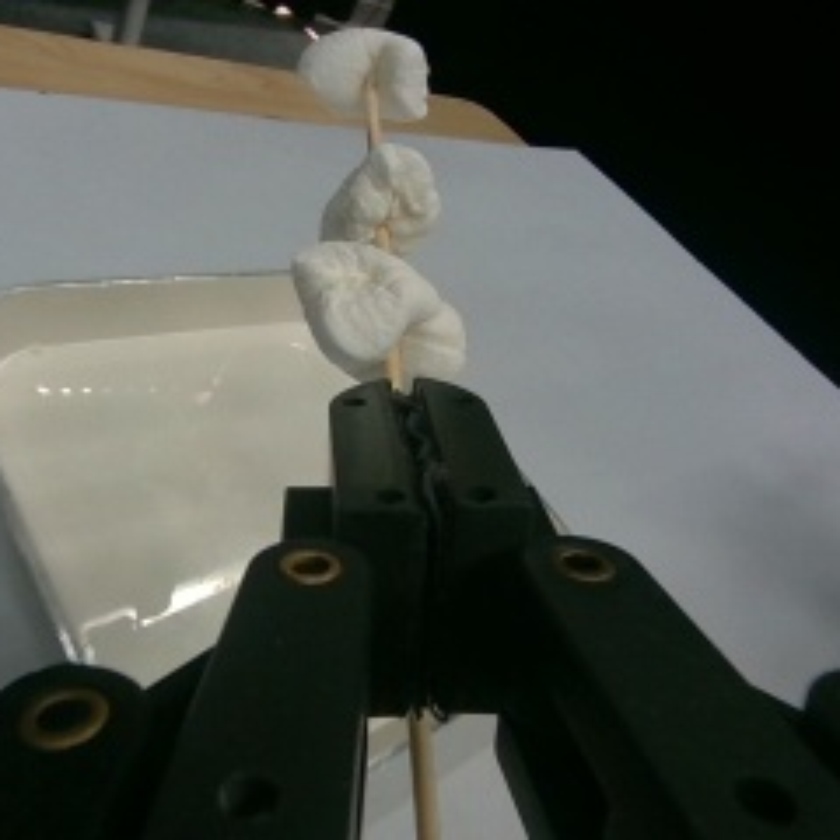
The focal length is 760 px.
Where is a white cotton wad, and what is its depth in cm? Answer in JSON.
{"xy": [351, 61], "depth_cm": 14.3}
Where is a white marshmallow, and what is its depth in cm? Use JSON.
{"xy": [369, 295], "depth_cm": 10.2}
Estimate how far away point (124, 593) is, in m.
0.180
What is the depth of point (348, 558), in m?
0.074
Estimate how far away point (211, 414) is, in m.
0.231
